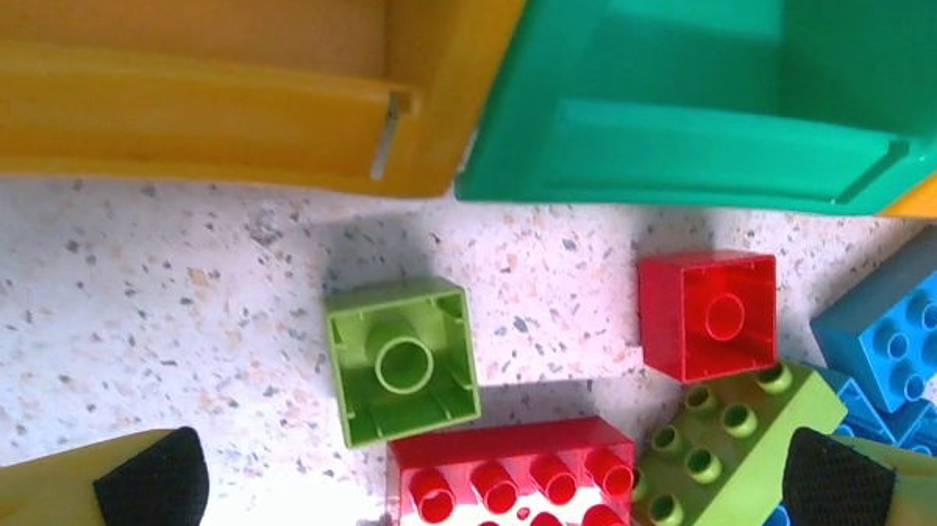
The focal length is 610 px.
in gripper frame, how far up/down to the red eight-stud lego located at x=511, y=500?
Down 0.051 metres
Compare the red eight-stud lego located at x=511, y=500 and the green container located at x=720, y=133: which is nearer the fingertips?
The red eight-stud lego
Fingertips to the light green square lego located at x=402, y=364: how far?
Approximately 0.056 metres
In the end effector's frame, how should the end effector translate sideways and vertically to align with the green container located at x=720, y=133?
Right 0.049 metres; up 0.033 metres
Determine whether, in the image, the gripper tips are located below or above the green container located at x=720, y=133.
Below
